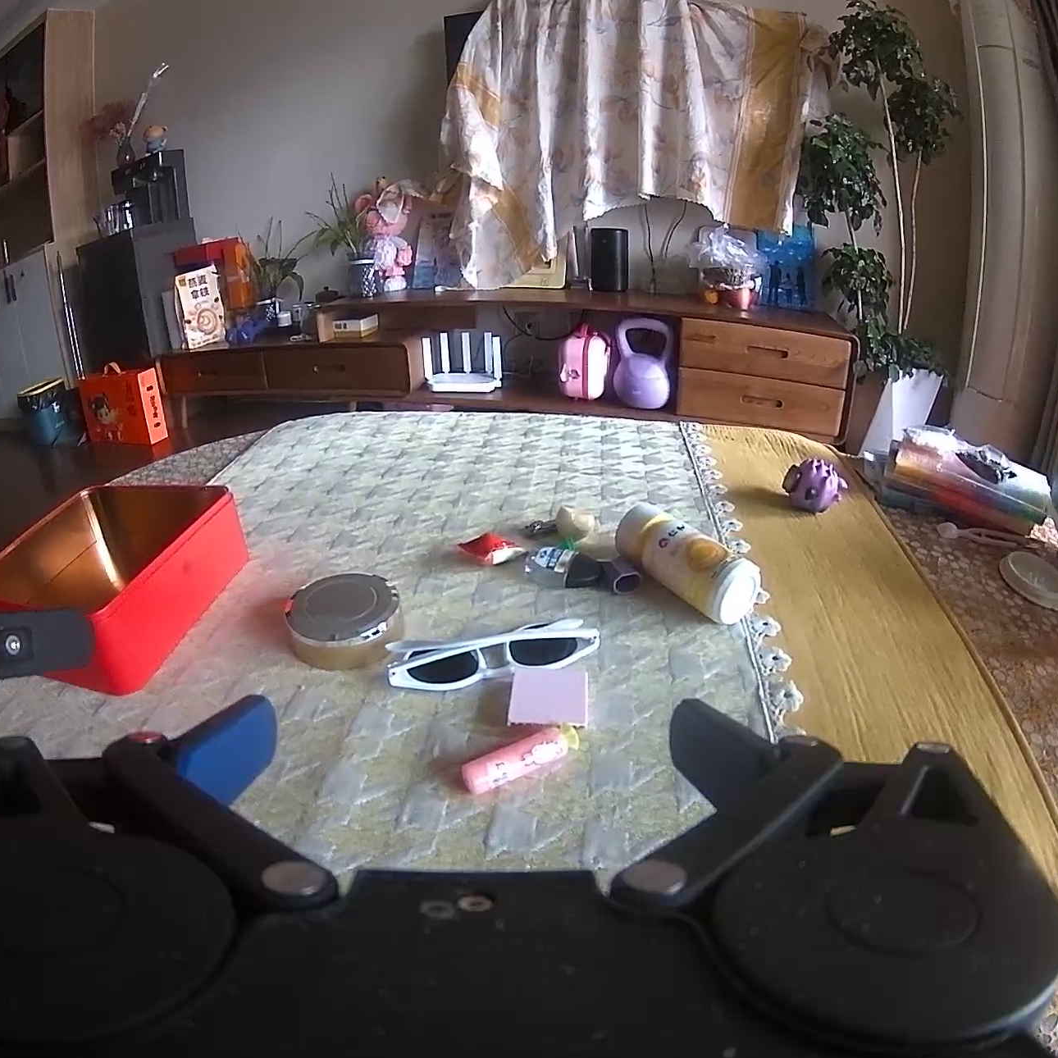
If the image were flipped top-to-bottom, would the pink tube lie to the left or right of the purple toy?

left

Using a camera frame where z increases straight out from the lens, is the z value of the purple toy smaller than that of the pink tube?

no

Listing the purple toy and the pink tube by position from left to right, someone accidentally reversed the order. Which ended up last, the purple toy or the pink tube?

the pink tube

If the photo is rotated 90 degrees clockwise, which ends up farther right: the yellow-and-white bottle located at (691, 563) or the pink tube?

the yellow-and-white bottle

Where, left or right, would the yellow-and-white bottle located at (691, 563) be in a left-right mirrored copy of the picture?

left

